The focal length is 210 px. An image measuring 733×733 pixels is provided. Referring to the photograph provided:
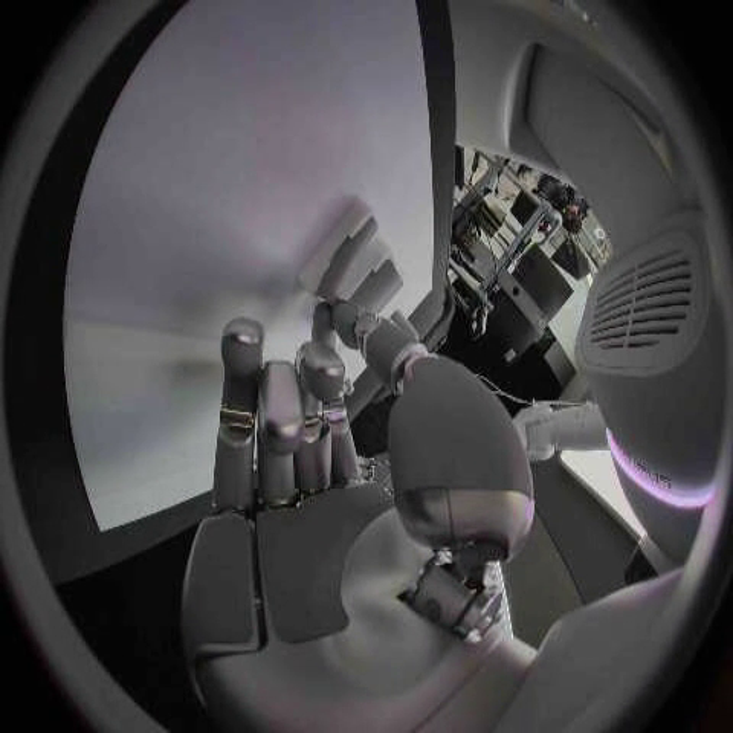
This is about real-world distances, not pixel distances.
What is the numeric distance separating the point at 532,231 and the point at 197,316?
1487 mm

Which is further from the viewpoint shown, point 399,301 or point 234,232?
point 399,301

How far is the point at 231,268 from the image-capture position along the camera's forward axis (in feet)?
0.28

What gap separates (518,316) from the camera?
0.98 m

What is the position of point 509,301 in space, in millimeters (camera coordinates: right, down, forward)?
(874, -304, 1012)

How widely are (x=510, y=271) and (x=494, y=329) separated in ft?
1.02

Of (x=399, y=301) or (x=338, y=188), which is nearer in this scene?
(x=338, y=188)

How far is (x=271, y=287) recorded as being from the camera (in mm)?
111

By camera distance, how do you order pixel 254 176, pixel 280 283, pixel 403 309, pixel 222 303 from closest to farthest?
pixel 254 176 → pixel 222 303 → pixel 280 283 → pixel 403 309

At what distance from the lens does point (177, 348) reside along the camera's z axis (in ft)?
0.28

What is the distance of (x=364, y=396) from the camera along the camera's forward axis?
61.0cm

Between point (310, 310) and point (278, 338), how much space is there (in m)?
0.03

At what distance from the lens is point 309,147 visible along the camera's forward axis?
6.9cm

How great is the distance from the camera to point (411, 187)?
13.0 cm

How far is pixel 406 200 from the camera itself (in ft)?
0.45

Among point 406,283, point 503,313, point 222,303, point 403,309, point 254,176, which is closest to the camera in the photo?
point 254,176

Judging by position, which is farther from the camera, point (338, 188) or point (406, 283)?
point (406, 283)

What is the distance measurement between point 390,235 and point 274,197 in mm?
105

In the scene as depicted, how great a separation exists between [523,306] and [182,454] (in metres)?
1.37

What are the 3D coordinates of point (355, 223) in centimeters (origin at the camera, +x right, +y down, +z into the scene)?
(-0.4, -6.9, 11.3)

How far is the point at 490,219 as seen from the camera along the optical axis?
1001 mm

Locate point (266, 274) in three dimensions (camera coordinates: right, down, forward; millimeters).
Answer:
(-52, -41, 102)

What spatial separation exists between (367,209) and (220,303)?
0.10m
